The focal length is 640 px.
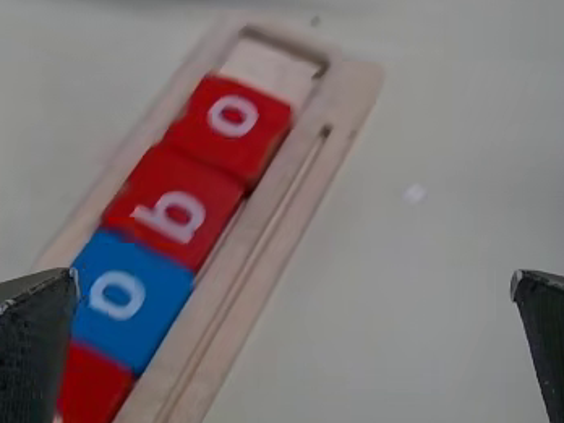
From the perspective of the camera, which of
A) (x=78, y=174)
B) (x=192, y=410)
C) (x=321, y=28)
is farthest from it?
(x=321, y=28)

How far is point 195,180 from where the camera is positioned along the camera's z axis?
0.183m

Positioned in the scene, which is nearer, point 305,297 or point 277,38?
point 305,297

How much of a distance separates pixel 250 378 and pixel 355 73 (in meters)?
0.108

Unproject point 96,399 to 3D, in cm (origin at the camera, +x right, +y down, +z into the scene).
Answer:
(-4.5, 4.5, 14.9)

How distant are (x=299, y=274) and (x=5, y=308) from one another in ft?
0.371

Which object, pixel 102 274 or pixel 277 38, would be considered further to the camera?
pixel 277 38

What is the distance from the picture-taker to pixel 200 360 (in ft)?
0.530

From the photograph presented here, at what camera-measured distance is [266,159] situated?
0.629ft

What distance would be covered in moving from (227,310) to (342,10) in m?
0.120

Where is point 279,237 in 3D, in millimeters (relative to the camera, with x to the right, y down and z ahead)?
(-1, 8, 183)

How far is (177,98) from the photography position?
204 mm

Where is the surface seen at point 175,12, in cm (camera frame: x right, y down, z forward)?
(-3.7, -6.9, 22.5)

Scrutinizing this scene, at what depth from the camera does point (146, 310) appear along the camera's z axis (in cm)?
16.2

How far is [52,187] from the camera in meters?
0.187

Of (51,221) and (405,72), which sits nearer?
(51,221)

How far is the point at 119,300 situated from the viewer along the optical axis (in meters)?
0.163

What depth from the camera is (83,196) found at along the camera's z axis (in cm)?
18.6

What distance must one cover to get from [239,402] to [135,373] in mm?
27

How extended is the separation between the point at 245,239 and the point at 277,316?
24 millimetres

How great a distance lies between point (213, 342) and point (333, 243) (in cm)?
4.6

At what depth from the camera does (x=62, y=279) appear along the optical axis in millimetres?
96

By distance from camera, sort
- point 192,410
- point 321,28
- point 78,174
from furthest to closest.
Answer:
point 321,28 → point 78,174 → point 192,410
